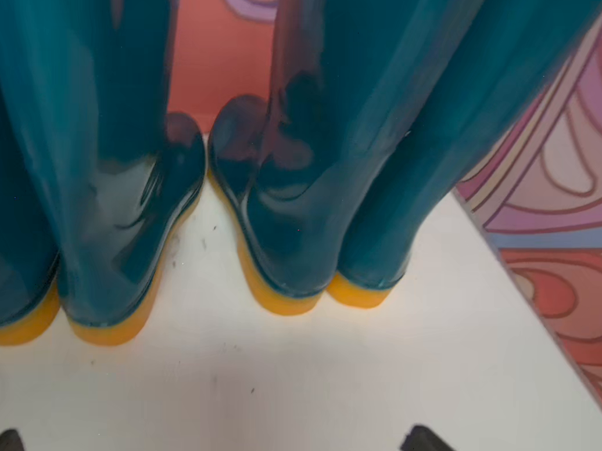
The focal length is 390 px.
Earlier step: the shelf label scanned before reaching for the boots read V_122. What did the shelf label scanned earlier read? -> It read V_122.
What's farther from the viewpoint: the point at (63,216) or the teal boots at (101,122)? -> the point at (63,216)
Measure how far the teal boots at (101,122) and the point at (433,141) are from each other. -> about 16.5 centimetres
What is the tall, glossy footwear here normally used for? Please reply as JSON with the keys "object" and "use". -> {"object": "rubber boots", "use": "keeping feet and lower legs dry in wet or muddy places"}
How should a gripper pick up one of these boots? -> Gently pinch the upright shaft.
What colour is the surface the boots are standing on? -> The surface under the boots is white.
